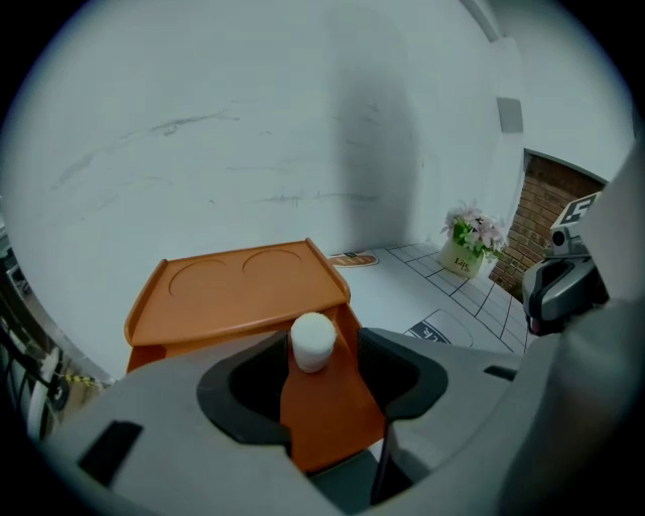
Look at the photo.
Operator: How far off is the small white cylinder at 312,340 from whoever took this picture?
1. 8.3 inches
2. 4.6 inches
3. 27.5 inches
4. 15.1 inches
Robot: 2. 4.6 inches
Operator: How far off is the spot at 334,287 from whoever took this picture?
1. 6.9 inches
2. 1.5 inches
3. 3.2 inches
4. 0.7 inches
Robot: 1. 6.9 inches
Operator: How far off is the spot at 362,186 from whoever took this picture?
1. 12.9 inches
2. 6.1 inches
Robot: 1. 12.9 inches
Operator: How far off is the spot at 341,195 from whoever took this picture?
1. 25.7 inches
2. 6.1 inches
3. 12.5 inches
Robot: 3. 12.5 inches
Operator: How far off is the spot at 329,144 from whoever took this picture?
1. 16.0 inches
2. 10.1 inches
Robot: 2. 10.1 inches
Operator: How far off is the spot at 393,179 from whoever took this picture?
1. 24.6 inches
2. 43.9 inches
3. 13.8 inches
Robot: 3. 13.8 inches
